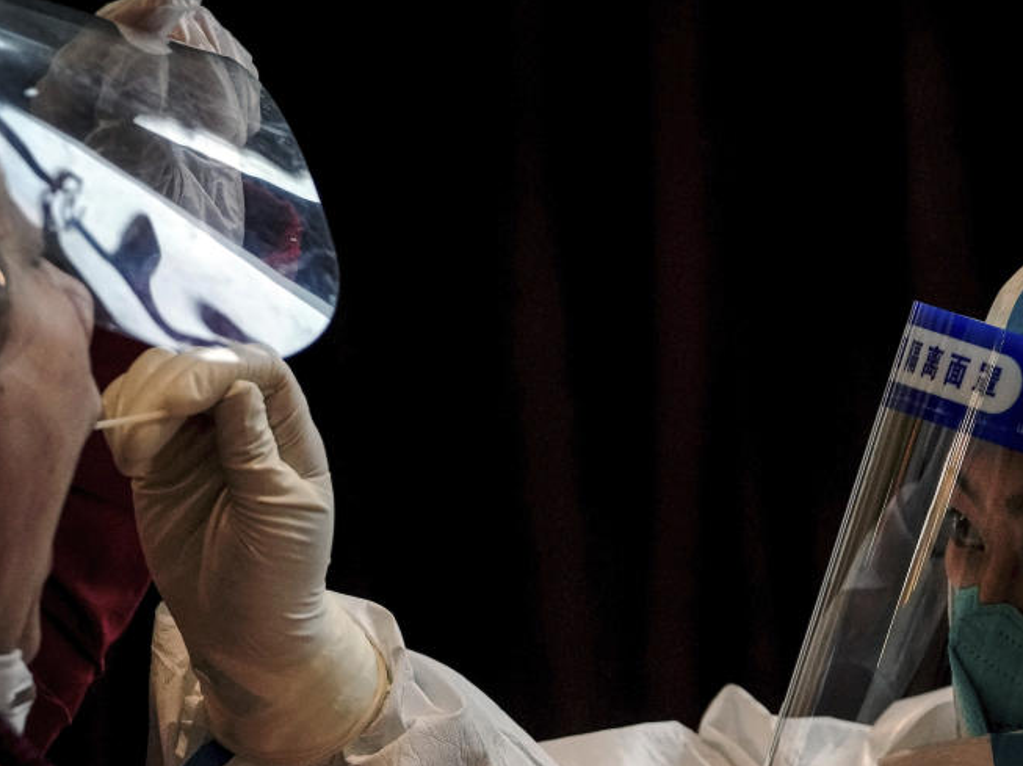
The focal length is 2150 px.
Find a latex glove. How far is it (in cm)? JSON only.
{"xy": [246, 547], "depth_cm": 91.8}
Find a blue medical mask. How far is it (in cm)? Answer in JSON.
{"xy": [1001, 668], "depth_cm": 97.9}
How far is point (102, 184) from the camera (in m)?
0.799
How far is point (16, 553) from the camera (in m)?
0.804
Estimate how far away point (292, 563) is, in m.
0.922
